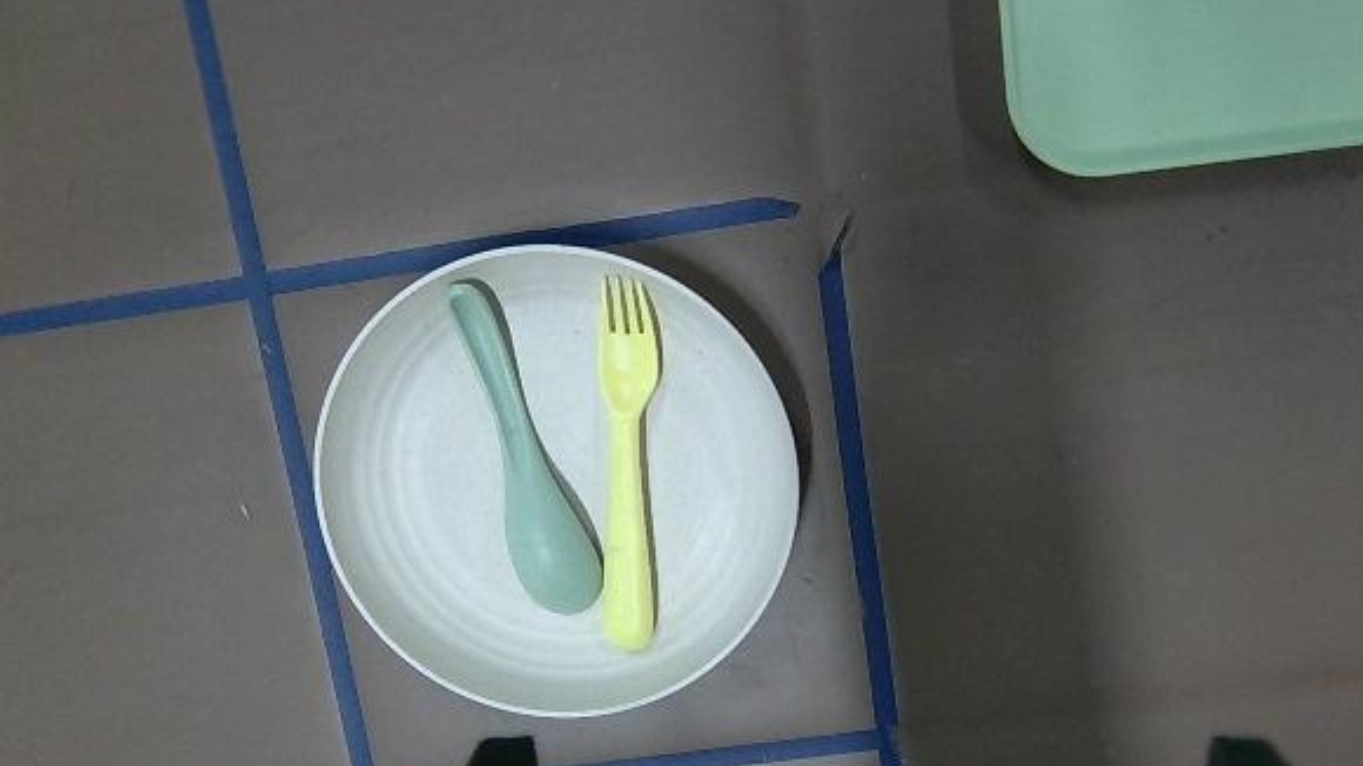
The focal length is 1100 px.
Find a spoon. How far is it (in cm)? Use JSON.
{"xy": [555, 558], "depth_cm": 48.6}
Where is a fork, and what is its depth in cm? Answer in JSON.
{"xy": [628, 327], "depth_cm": 46.8}
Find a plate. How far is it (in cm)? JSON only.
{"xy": [410, 492], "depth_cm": 49.0}
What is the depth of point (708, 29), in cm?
45.2
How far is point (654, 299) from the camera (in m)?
0.46
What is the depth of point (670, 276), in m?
0.48
